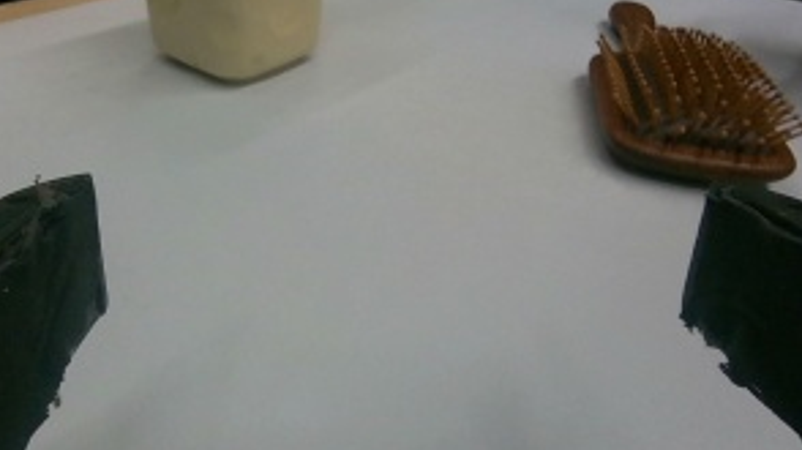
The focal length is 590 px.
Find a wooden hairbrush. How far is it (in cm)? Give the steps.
Location: (702, 124)
Opposite edges: (590, 66), (789, 148)
Apparent span = sqrt((789 - 590)^2 + (148 - 66)^2) = 215 px
Actual span ≈ 10.5 cm
Depth = focal length * actual span / apparent span = 590 * 10.5 / 215 = 28.8 cm
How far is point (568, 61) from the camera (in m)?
0.388
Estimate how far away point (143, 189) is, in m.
0.244
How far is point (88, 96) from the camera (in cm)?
31.0
